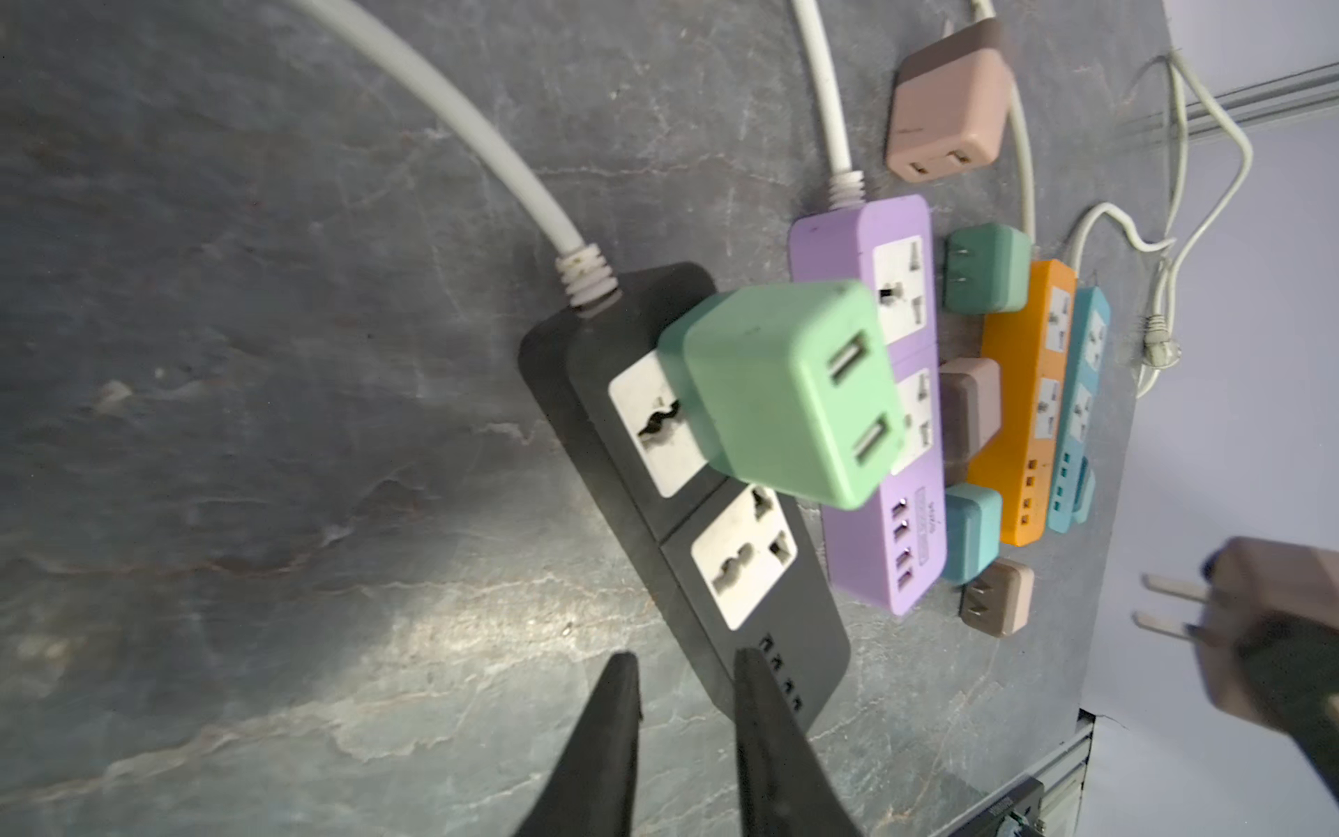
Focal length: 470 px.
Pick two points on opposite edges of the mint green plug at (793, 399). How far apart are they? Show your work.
Real size ≈ 4.9 cm
Edges: (690, 425), (893, 375)
Apparent size = √((893 − 690)² + (425 − 375)²) = 209 px
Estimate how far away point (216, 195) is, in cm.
9.2
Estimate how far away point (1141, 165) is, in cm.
47.2
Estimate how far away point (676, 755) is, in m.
0.177
